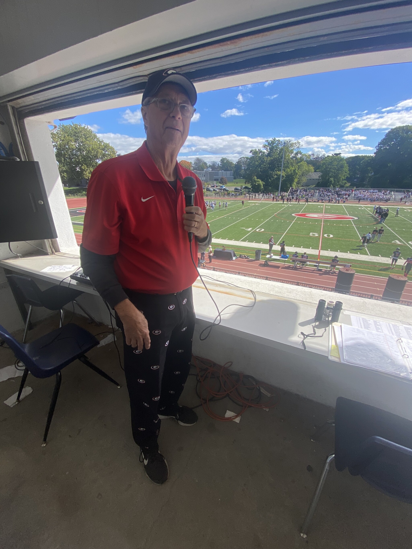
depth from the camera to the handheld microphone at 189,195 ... 841 millimeters
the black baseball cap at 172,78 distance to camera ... 772 millimeters
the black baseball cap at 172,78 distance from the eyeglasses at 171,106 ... 76 millimeters
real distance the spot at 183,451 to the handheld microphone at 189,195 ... 1126 millimeters
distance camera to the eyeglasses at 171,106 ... 796 millimeters
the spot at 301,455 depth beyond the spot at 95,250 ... 374 millimeters
